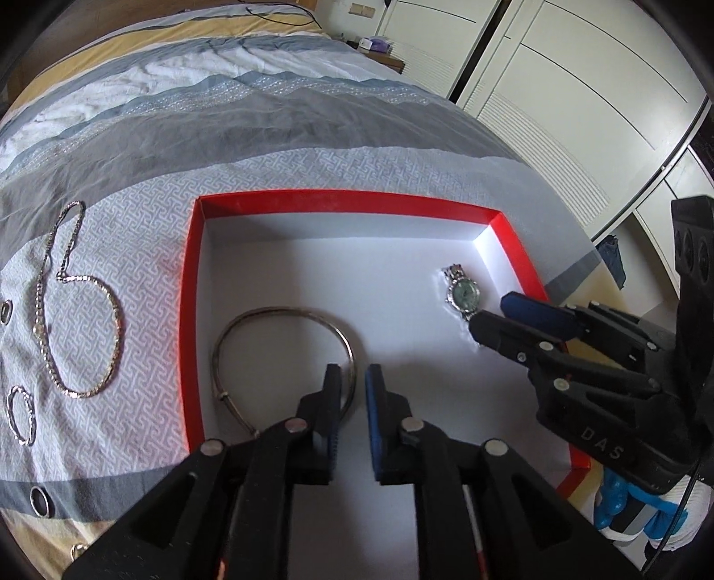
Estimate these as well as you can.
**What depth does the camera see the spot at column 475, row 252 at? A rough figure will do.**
20 cm

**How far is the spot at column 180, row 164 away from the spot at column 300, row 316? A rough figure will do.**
16 cm

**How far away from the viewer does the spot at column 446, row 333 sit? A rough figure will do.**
16 cm

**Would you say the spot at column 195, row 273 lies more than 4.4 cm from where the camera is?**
yes

